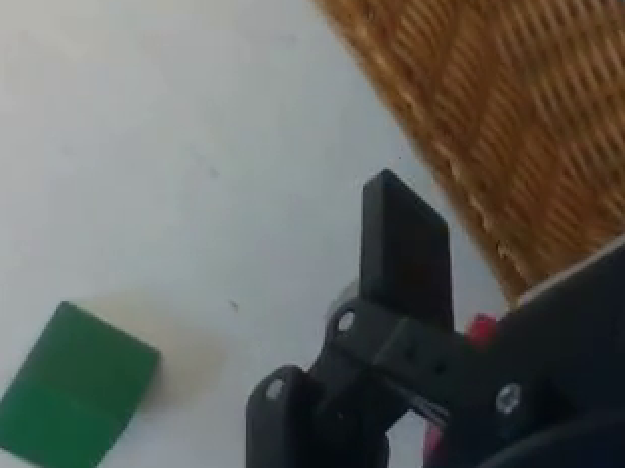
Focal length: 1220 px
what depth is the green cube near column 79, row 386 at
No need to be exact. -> 0.52 meters from the camera.
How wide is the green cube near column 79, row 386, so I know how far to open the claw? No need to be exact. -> Something like 0.05 meters.
